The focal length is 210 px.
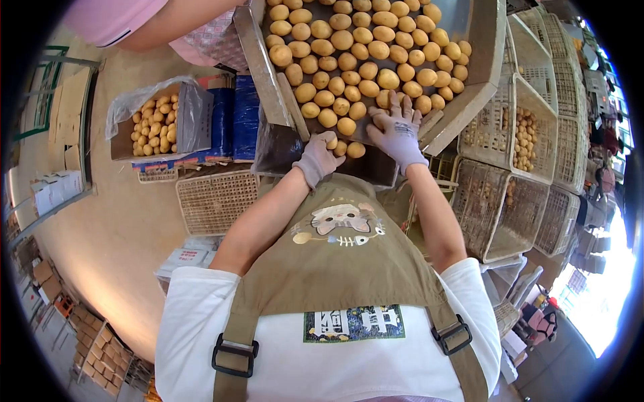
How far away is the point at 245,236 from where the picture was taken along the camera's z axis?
1.038 feet

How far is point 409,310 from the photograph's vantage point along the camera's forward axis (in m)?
0.185

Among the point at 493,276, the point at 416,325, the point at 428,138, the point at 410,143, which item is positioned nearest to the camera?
the point at 416,325

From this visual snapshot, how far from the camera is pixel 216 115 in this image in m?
0.797

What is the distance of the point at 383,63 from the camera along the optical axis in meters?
0.389

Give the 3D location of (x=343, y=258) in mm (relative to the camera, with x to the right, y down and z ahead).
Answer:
(23, 65, 228)

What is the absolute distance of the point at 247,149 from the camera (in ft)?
2.616

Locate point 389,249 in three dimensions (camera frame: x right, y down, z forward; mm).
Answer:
(84, 61, 249)

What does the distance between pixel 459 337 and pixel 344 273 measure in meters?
0.151

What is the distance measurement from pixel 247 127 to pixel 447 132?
728mm

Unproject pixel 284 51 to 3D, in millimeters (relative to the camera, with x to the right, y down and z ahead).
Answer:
(-74, -287, 317)

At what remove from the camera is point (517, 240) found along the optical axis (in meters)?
0.744

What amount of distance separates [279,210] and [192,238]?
1.102 meters

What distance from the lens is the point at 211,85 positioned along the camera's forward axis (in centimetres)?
72.6

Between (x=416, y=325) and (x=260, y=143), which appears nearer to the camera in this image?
(x=416, y=325)

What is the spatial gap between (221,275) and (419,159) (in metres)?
0.383

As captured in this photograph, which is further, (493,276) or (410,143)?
(493,276)

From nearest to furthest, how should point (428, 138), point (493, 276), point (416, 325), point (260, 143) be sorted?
point (416, 325) < point (428, 138) < point (260, 143) < point (493, 276)

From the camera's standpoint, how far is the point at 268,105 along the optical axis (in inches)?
13.58

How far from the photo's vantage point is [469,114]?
0.349m

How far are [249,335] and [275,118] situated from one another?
34.8 centimetres

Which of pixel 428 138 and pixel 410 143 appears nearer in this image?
pixel 410 143

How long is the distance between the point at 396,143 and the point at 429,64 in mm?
256
